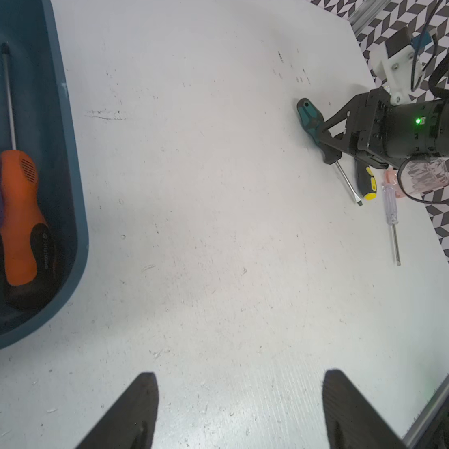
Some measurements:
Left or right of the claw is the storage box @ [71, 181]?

Left.

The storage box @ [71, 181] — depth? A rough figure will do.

7 in.

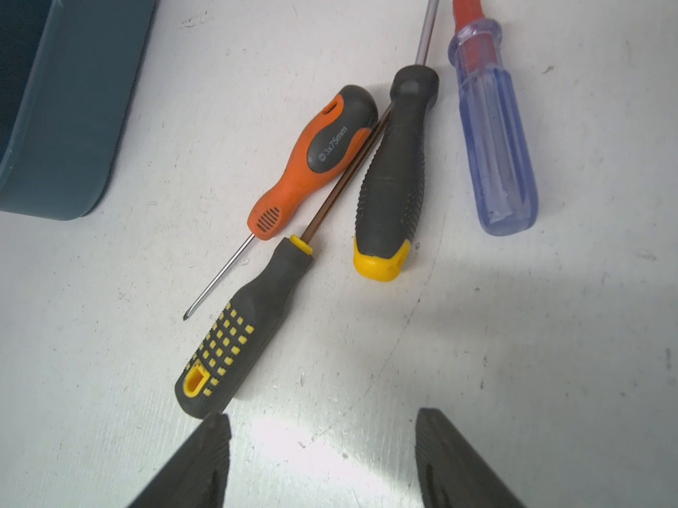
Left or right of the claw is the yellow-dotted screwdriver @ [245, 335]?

Left.

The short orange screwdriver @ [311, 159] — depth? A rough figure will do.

6 in.

